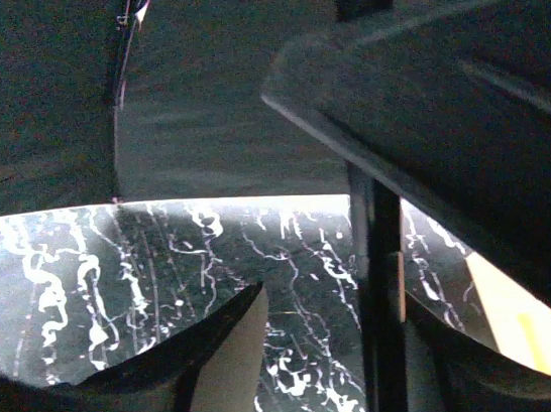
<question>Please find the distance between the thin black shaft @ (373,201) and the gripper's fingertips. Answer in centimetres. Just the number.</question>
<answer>6.9</answer>
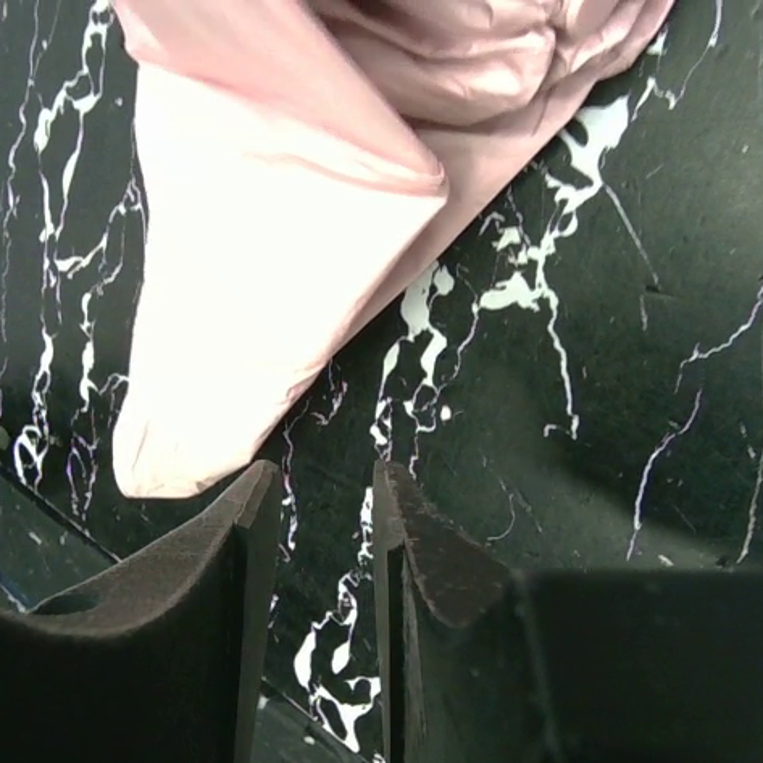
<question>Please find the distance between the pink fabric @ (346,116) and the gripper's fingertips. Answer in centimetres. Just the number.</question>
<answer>9.0</answer>
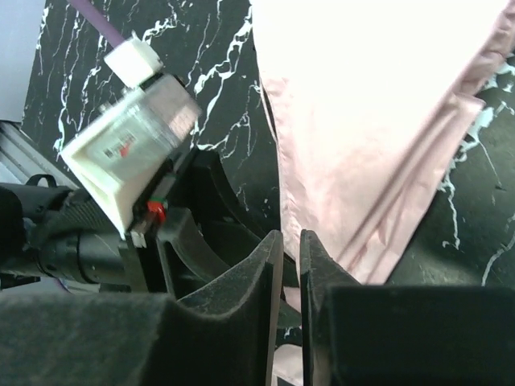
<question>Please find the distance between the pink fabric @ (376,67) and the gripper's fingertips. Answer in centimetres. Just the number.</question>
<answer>10.4</answer>
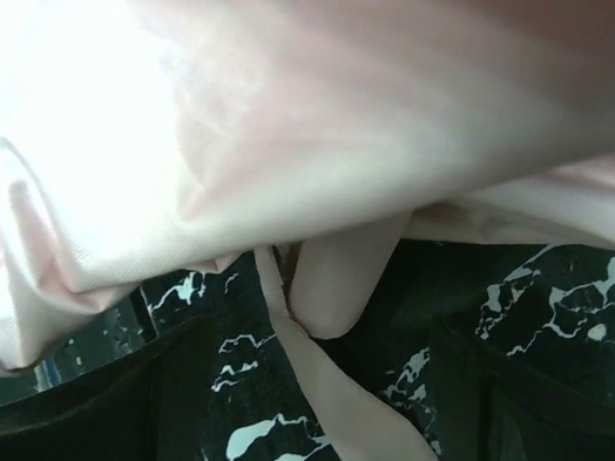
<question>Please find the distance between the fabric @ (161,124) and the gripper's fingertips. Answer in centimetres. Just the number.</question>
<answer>7.5</answer>
